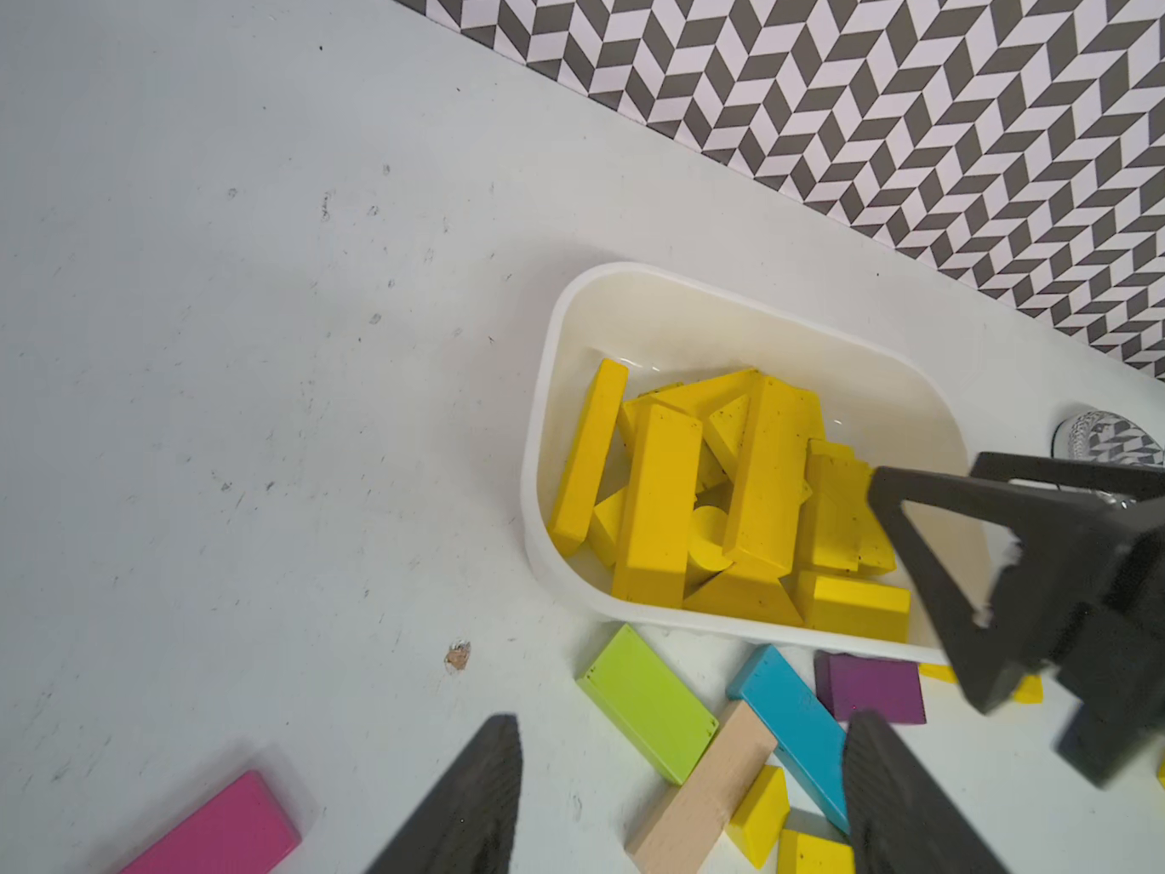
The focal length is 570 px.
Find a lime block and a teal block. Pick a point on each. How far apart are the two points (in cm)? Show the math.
Lime block: pixel (646, 701), depth: about 25.5 cm
Teal block: pixel (790, 705), depth: about 28.1 cm
Gap across the image: about 7.2 cm
Depth gap = 28.1 - 25.5 = 2.6 cm
Distance = sqrt(gap across the image^2 + depth gap^2) = sqrt(7.2^2 + 2.6^2) = 7.7 cm
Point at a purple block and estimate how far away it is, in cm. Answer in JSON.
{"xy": [871, 688], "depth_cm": 30.2}
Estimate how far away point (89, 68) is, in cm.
29.4
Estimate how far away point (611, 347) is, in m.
0.334
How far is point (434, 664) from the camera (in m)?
0.240
